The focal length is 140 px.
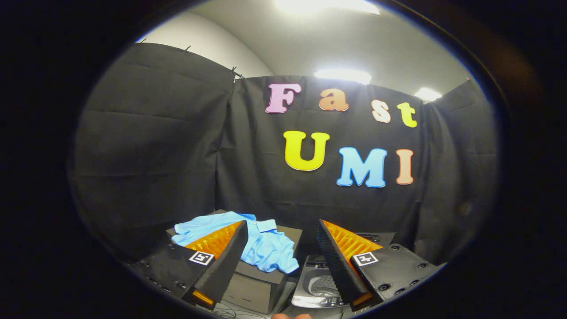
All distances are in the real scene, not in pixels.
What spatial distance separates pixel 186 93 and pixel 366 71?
2242mm

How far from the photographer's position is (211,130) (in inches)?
35.08

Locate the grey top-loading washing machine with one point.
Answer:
[320, 287]

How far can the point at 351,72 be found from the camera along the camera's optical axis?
1565mm

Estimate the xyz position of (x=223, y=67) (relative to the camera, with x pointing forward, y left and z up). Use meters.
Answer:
(0.892, 0.568, 0.963)

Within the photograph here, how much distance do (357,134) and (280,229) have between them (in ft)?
2.796

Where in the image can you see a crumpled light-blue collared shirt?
[262, 246]

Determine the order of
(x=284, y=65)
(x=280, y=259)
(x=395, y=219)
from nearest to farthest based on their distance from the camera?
(x=280, y=259)
(x=395, y=219)
(x=284, y=65)

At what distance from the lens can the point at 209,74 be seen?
77.2 centimetres

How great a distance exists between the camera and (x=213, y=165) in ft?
3.024

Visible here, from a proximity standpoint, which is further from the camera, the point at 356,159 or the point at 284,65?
the point at 284,65

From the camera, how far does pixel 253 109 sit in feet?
3.190

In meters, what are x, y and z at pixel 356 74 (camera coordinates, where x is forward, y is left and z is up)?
(1.582, -1.053, 1.531)

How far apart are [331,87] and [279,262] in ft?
4.095

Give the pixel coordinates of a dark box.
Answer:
(255, 283)

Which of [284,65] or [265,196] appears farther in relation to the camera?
[284,65]

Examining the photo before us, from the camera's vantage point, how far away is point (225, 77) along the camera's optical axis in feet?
3.091

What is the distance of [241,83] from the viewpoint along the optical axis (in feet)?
3.337

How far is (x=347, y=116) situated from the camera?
0.937 metres

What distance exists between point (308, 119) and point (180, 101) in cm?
90.8
